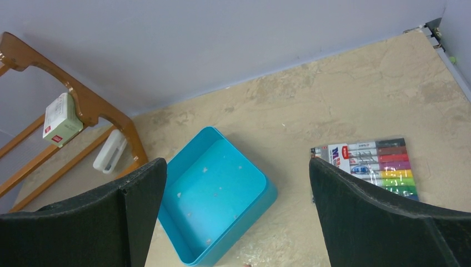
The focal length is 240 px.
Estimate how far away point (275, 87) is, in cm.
52.8
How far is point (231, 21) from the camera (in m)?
0.45
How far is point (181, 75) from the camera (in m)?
0.56
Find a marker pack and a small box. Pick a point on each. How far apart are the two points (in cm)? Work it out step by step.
Marker pack: pixel (373, 161), depth ≈ 36.5 cm
Small box: pixel (63, 123), depth ≈ 42.1 cm
Difference in the image plane ≈ 51.9 cm
Depth difference = 42.1 − 36.5 = 5.6 cm
Total distance = √(difference in the image plane² + depth difference²) = √(51.9² + 5.6²) = 52.2 cm
